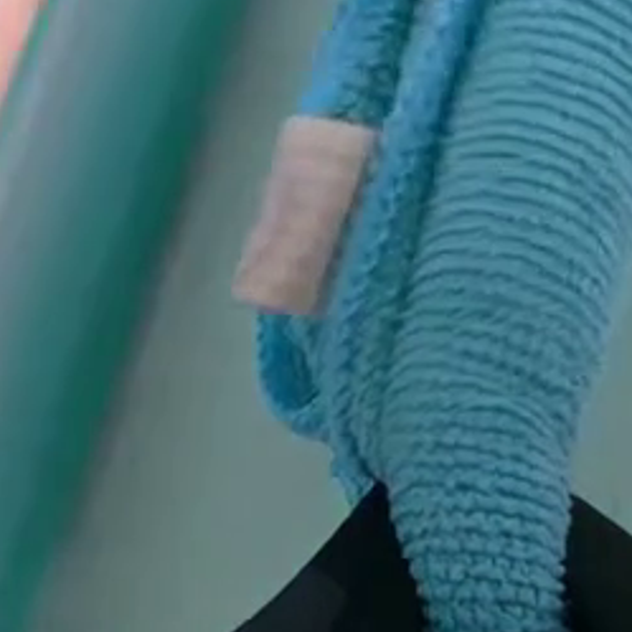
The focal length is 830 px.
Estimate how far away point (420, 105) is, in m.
0.10
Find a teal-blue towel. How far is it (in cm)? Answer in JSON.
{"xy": [488, 219], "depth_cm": 8.8}
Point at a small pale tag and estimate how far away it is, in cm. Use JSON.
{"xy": [293, 211], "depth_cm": 10.7}
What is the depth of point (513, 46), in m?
0.09
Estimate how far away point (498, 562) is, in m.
0.08
